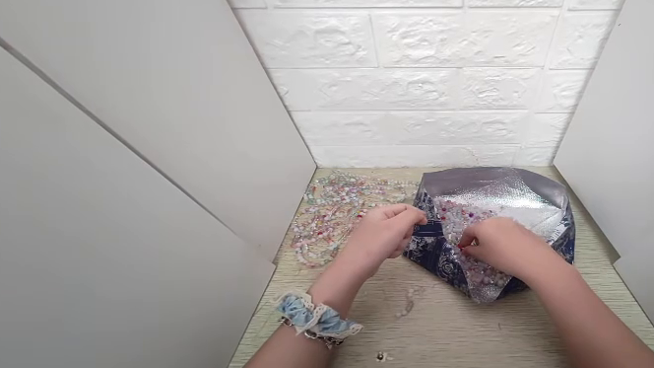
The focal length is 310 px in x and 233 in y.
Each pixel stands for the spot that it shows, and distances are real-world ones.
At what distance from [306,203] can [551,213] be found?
0.346 metres

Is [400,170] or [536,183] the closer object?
[536,183]

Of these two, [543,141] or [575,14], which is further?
[543,141]

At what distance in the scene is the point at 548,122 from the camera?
0.374 meters

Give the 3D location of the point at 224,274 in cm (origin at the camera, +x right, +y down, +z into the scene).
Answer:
(-9.7, 12.2, 37.0)

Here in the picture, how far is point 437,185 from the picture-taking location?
0.435 meters

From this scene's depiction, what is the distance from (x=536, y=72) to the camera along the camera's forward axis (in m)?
0.323

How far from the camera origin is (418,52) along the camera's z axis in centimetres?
34.7

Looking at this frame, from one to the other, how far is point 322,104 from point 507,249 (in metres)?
0.339

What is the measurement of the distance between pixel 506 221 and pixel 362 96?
0.276 meters

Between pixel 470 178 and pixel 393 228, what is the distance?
171mm

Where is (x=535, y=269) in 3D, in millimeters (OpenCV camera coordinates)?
(173, 99, 229)

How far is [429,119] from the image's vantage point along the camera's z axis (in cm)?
42.2

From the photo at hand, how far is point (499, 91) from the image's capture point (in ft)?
1.169

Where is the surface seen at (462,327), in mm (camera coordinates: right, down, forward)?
(127, 189, 282)

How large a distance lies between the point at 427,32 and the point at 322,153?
0.277 m

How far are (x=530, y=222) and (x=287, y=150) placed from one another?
1.152 feet

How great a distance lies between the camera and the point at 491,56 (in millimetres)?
322

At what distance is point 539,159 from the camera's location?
1.401 ft

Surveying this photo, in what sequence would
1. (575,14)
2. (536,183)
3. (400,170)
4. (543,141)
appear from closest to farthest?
(575,14) → (536,183) → (543,141) → (400,170)

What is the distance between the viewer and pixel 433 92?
38.3cm

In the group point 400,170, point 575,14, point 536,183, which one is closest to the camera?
point 575,14

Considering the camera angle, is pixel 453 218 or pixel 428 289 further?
pixel 453 218
